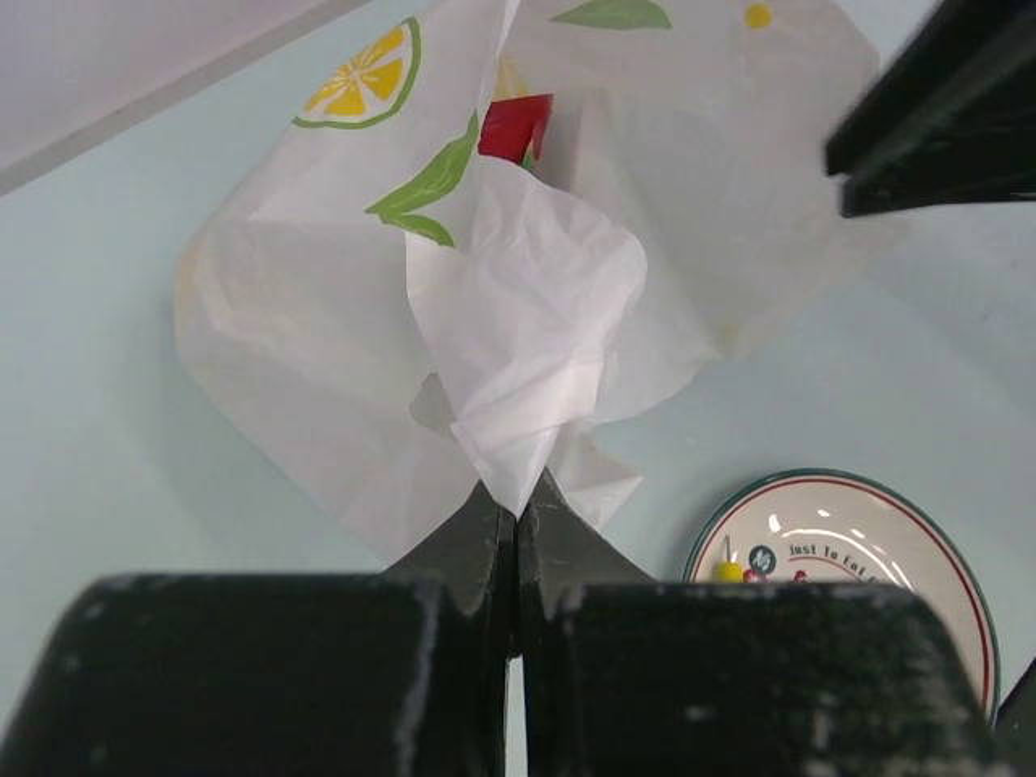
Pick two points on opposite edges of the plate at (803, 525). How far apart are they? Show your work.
Actual size ≈ 17.9 cm
Edge pixels: (724, 505), (992, 627)
Size in the image = √((992 − 724)² + (627 − 505)²) = 294 px
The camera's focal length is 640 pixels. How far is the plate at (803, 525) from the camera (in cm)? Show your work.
Depth = focal length × actual size ÷ size in the image = 640 × 17.9 ÷ 294 = 39.0 cm
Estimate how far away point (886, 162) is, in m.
0.19
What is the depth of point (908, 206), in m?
0.20
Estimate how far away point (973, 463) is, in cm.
43.9
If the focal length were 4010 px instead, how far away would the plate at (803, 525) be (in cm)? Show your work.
Depth = focal length × actual size ÷ size in the image = 4010 × 17.9 ÷ 294 = 244.1 cm
